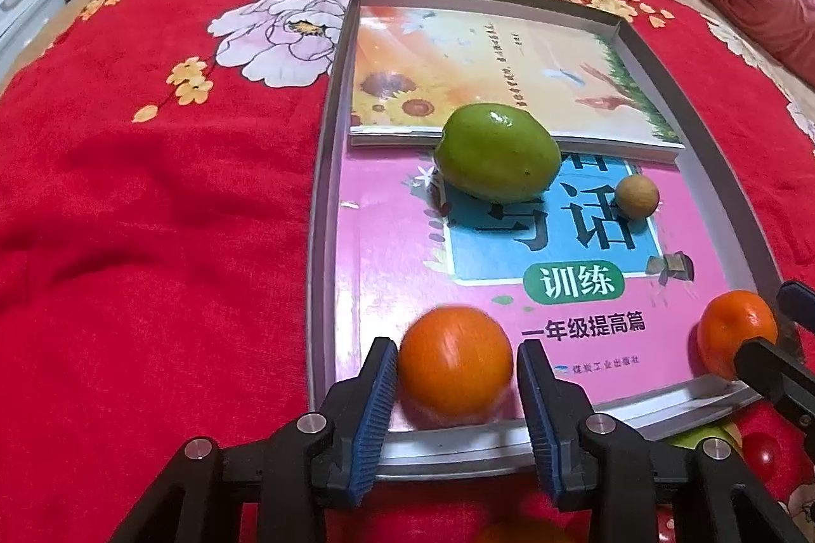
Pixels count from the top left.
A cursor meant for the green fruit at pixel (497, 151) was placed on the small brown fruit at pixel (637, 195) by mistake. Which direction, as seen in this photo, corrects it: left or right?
left
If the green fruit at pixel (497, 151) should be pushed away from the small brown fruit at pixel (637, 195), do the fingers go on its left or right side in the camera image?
right
